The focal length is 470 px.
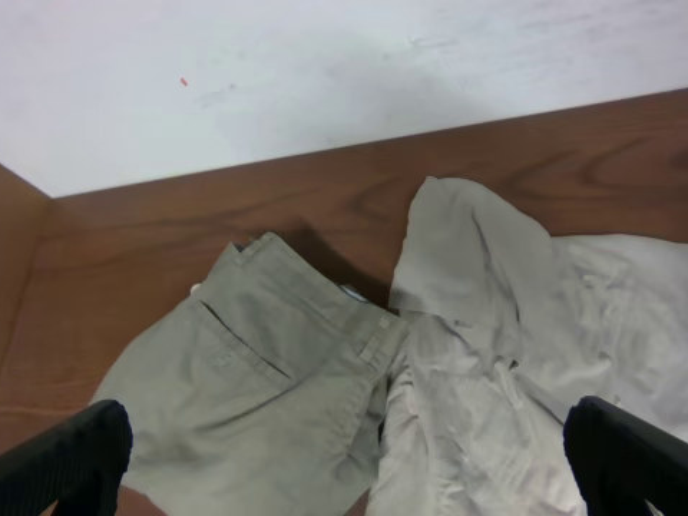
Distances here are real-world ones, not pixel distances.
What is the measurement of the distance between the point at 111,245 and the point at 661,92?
794mm

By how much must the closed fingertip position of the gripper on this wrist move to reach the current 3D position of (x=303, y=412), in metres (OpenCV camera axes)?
(-0.036, 0.101, 0.312)

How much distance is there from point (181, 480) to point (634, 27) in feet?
2.109

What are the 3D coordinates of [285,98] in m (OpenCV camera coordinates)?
(-0.074, -0.203, 0.591)

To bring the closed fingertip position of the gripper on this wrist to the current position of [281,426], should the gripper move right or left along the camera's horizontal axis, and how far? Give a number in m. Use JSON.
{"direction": "left", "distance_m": 0.054}

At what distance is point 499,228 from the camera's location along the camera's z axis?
0.562 metres

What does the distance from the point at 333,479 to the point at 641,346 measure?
33.7 cm

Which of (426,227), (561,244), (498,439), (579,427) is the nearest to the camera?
(579,427)

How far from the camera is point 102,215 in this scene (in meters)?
0.742

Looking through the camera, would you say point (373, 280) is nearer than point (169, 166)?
Yes

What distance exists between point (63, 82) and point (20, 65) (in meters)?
0.045

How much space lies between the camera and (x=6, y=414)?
0.630 meters

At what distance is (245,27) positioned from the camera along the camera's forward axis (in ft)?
1.638

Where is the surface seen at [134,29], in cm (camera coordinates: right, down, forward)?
(-22.6, -24.6, 49.9)

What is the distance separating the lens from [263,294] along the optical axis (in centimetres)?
48.5

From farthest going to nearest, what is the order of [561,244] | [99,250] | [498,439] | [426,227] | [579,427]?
[99,250] > [426,227] > [561,244] > [498,439] > [579,427]

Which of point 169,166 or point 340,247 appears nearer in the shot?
point 340,247

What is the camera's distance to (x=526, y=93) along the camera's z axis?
58.6 centimetres

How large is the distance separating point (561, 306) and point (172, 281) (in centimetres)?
50.0

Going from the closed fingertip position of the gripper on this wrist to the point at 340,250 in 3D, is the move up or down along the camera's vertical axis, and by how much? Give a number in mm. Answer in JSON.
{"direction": "up", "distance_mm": 44}

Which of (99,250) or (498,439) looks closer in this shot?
(498,439)

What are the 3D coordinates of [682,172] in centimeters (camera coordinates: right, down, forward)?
(39.6, -10.0, 53.5)

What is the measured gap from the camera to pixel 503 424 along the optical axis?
47.4cm

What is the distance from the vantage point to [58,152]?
26.87 inches

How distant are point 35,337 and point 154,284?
19.6 cm

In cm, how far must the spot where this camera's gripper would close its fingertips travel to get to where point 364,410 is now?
34.1

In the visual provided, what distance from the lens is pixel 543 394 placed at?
1.562 ft
